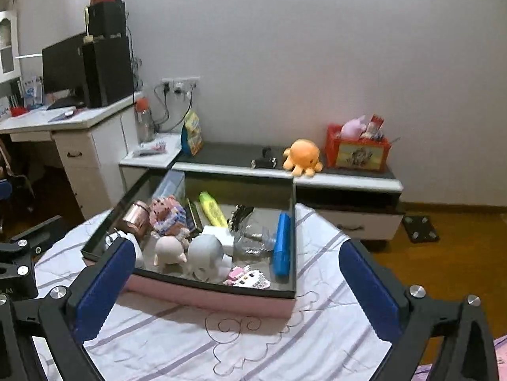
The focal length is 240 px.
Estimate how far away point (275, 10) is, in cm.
104.4
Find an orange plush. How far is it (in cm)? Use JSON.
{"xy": [302, 156], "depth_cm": 109.9}
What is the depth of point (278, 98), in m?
1.281
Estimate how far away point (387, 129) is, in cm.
122.5
